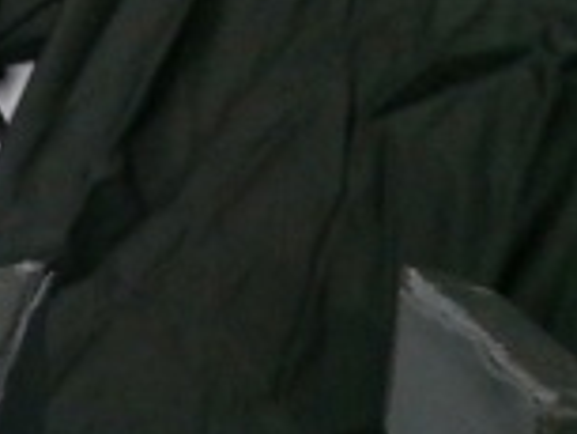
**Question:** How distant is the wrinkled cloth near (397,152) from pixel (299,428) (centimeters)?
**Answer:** The distance is about 6.7 cm.

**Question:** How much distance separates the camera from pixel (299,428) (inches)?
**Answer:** Pixel (299,428) sits about 6.9 in away.

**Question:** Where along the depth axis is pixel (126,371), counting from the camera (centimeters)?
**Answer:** 18.9 cm or so.

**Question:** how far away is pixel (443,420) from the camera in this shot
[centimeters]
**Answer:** It's about 9.1 cm away.

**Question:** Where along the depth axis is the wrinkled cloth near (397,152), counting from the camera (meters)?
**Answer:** Looks like 0.197 m.

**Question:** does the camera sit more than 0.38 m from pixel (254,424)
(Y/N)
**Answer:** N

